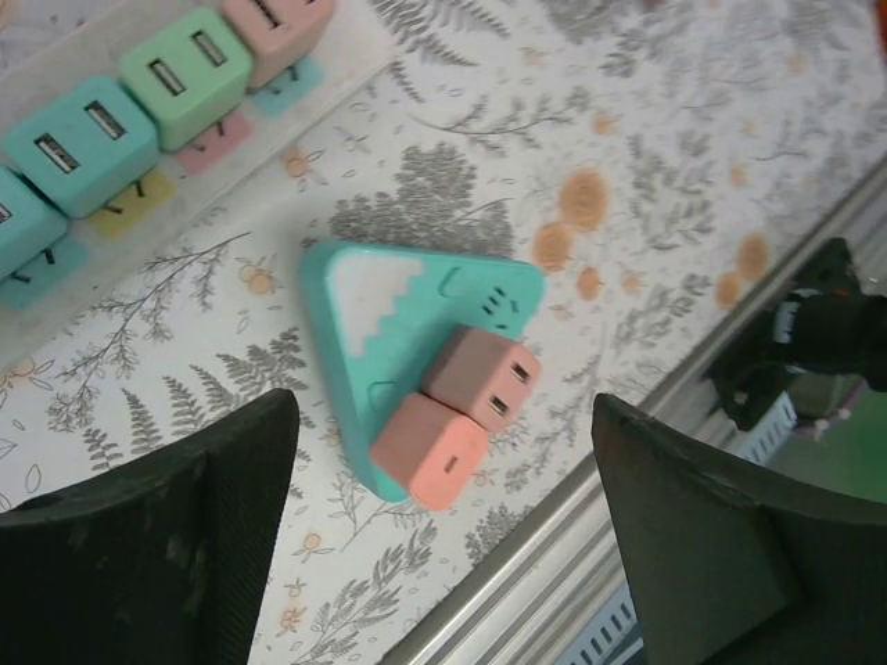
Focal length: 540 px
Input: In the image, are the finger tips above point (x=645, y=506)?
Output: yes
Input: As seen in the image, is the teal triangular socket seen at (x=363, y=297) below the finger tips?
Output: no
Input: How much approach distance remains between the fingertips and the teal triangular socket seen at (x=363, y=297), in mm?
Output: approx. 88 millimetres
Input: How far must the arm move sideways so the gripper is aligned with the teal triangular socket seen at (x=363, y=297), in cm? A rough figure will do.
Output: left by 4 centimetres
